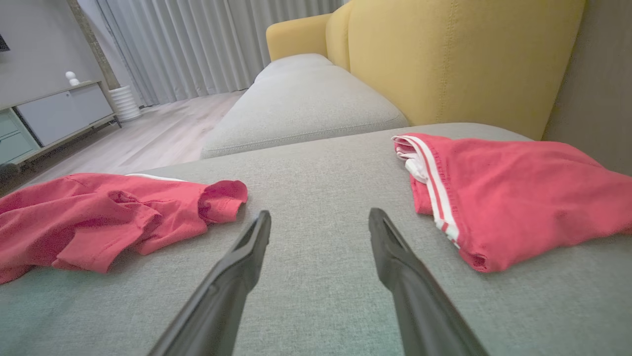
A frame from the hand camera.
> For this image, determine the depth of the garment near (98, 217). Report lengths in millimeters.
The depth is 227 millimeters.
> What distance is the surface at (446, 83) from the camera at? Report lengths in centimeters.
That's 53.0 centimeters.
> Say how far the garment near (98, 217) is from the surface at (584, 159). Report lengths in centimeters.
Roughly 49.9 centimeters in a straight line.
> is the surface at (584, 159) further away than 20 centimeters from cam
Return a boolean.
True
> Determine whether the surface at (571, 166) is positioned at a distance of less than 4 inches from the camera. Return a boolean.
False
